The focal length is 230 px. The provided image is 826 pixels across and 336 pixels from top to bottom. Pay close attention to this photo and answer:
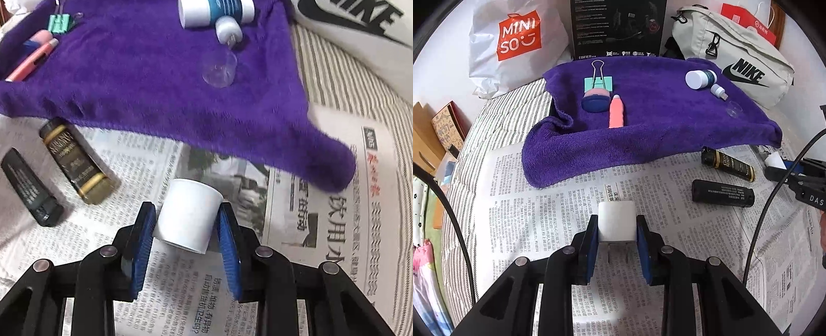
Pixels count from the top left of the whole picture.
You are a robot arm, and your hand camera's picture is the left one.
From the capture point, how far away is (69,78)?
17.0 cm

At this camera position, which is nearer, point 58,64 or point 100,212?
point 100,212

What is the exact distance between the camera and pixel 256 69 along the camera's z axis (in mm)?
177

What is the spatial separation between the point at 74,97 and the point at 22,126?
0.09 meters

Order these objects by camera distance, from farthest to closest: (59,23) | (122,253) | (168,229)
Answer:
(59,23), (168,229), (122,253)

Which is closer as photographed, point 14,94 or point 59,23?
point 14,94

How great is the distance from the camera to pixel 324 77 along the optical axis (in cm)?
19.1

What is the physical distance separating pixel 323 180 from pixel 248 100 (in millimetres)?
80

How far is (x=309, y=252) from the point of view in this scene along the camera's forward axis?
0.402 ft

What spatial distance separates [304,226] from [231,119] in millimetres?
80

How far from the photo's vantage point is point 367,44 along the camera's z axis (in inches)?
6.93

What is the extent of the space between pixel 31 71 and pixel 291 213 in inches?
10.97

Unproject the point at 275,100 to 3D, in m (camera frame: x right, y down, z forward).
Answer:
(0.043, -0.041, 0.131)

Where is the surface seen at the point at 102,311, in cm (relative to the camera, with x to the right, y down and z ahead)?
(-2.7, 4.0, 4.9)

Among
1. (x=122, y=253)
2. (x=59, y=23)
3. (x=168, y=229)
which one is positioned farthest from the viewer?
(x=59, y=23)

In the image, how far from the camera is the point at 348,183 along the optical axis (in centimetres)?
13.4

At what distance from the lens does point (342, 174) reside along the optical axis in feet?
0.42

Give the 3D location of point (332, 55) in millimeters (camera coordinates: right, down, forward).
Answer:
(150, -126, 208)

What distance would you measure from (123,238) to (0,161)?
159 millimetres

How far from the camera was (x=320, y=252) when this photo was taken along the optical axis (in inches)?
4.80

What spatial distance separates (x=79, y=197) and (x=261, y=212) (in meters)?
0.12

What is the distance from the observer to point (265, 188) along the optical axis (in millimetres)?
141

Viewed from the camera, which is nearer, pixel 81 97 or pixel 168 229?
pixel 168 229
